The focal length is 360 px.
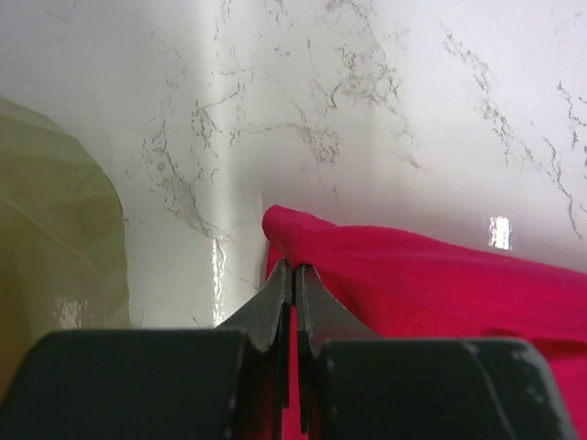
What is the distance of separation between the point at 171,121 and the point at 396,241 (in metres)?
0.13

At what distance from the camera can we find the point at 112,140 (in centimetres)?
18.7

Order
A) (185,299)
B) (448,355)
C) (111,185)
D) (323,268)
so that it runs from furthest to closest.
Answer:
(185,299) → (111,185) → (323,268) → (448,355)

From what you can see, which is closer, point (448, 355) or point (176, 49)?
point (448, 355)

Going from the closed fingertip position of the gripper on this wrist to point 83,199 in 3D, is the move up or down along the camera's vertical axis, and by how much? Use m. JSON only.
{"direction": "up", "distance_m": 0.027}

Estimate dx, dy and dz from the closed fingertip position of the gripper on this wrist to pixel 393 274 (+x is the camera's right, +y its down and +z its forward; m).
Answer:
(0.045, 0.006, 0.015)

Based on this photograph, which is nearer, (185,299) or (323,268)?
(323,268)

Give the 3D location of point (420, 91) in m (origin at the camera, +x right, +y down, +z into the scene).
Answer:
(0.070, -0.075, 0.204)

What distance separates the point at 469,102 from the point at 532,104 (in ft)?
0.13

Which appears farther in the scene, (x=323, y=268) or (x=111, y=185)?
(x=111, y=185)

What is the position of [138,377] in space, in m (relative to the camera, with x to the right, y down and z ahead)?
(-0.014, 0.014, 0.031)

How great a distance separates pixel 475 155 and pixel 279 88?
0.399 ft

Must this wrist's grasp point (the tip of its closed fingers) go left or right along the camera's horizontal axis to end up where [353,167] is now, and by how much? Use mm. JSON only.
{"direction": "right", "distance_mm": 33}

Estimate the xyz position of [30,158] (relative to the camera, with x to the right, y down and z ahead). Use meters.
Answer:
(-0.080, -0.019, 0.106)

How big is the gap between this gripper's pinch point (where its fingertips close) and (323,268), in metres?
0.02

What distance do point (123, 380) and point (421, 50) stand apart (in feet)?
0.72

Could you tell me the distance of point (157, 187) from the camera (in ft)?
0.63

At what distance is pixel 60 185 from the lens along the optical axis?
118mm

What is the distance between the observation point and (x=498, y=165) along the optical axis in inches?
8.47

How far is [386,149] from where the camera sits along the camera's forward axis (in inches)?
8.10

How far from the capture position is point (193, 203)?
19.6 cm

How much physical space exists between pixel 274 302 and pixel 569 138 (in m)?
0.22

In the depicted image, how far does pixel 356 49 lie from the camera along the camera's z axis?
197 millimetres

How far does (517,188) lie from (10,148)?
0.25 metres

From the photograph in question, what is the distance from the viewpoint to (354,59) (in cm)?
19.7

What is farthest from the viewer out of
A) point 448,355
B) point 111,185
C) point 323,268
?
point 111,185

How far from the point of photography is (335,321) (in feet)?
0.28
